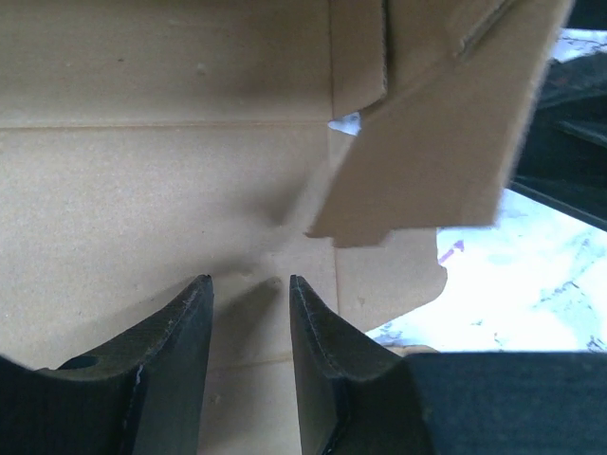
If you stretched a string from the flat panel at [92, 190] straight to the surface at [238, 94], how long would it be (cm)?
6.3 centimetres.

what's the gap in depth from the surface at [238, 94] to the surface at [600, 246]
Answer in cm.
6.7 centimetres.

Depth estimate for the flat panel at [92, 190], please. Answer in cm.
13.6 centimetres.

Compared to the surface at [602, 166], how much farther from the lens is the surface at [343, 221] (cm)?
3.5 centimetres.

